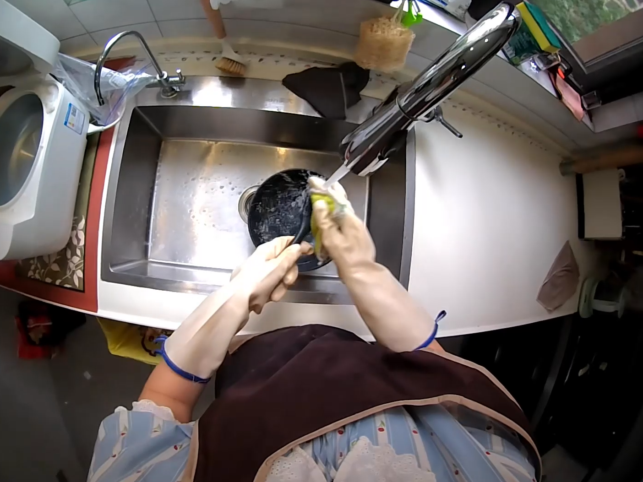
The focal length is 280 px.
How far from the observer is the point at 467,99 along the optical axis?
61.2 centimetres

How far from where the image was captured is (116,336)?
1.842 ft

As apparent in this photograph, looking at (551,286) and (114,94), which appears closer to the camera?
(114,94)

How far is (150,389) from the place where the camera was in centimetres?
29.0

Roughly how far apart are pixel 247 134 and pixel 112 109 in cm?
54.2

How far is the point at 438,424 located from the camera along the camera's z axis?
0.727 ft

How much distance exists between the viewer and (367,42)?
384 millimetres

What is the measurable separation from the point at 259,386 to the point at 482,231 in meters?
0.644

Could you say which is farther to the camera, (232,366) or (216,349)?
(232,366)

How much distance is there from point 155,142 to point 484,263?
3.061 feet

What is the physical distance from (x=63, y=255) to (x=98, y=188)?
170 millimetres

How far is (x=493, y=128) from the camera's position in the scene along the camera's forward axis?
2.126ft

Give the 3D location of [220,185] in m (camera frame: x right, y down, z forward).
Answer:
(-0.264, -0.148, 0.702)

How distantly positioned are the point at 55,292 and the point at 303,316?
55.7 centimetres

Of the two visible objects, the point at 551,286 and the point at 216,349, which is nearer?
the point at 216,349

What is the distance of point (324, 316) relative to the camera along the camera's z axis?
0.501 metres

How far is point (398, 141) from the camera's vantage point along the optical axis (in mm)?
246

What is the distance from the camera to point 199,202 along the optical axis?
2.319 feet

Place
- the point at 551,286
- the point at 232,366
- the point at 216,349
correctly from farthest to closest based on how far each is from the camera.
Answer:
the point at 551,286 → the point at 232,366 → the point at 216,349

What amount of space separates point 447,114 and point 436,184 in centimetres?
20.7

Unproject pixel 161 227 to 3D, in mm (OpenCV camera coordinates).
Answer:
(-422, -34, 661)

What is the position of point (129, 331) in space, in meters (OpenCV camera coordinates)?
(-0.512, 0.253, 0.605)

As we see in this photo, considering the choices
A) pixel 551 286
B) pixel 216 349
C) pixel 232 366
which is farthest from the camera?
pixel 551 286
